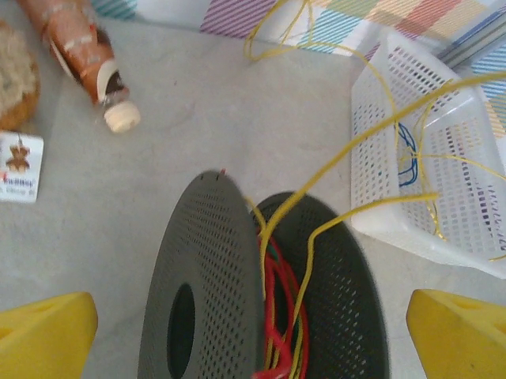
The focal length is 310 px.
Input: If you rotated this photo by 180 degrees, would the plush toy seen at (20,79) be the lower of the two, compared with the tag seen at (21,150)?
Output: yes
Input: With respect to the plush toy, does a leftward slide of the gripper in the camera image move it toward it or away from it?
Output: toward it
